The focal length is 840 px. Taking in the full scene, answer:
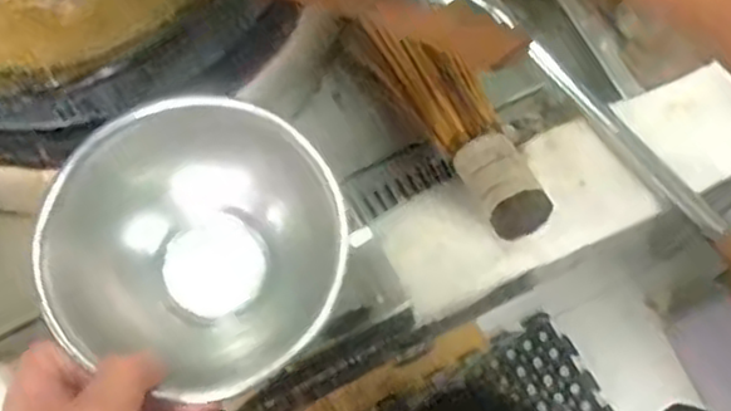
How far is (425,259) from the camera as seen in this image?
667mm

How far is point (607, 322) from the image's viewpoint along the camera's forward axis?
138.0 centimetres

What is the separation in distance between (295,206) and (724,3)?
220 millimetres

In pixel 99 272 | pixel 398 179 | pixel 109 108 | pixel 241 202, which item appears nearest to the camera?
pixel 99 272

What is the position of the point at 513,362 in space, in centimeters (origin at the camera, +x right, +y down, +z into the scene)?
(23.5, 25.0, 134.5)

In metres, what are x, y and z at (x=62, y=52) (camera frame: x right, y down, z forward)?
(-0.213, -0.107, 0.589)

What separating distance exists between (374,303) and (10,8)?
337 mm

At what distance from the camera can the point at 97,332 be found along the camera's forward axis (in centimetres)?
41.2

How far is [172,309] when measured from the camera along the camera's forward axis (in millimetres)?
461

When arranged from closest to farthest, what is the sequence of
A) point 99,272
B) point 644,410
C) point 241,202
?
point 99,272, point 241,202, point 644,410

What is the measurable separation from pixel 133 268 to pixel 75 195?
0.05m

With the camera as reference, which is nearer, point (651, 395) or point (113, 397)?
point (113, 397)

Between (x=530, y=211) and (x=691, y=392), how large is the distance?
0.83 meters

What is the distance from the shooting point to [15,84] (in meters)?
0.59

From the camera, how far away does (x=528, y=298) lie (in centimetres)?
139.1

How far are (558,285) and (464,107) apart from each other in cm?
79.7

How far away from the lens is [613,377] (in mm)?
1340

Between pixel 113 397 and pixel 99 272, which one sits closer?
pixel 113 397

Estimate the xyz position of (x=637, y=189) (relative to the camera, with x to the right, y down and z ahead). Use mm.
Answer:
(221, -13, 686)

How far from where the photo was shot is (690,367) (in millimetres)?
1330

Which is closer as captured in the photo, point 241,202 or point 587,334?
point 241,202

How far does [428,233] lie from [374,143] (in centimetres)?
14.3

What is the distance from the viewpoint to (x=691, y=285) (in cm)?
129.5
